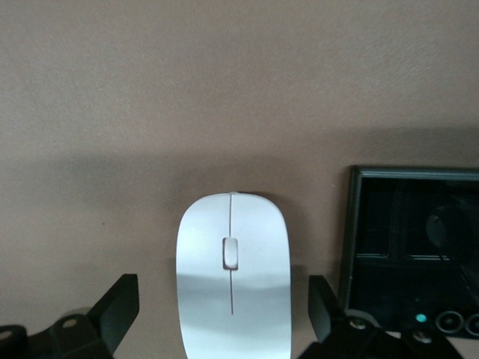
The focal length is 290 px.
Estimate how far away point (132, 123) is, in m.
0.15
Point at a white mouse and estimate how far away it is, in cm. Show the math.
Position in the image: (233, 272)
Opposite edges: (177, 277), (290, 274)
Size in pixels = sqrt((290 - 177)^2 + (277 - 274)^2) = 113 px
Real size ≈ 5.4 cm
Distance from the camera = focal length * real size / size in pixels = 290 * 5.4 / 113 = 13.9 cm
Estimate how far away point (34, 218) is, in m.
0.17
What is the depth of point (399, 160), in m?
0.14
